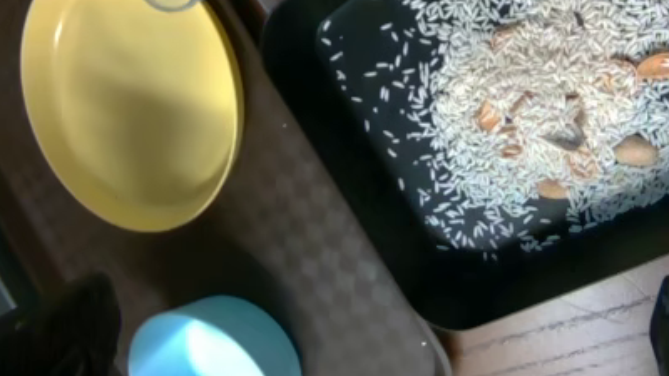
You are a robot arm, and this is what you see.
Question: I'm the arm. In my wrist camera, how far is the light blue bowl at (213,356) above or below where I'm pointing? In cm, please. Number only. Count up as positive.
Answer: -23.8

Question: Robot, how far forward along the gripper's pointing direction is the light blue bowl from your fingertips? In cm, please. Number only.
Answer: 20.6

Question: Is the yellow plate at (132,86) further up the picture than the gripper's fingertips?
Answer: yes

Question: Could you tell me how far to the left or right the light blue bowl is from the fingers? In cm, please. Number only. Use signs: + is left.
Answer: 11.8

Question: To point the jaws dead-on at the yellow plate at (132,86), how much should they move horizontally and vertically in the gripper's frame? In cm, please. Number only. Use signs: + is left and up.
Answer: (16.7, -5.8)

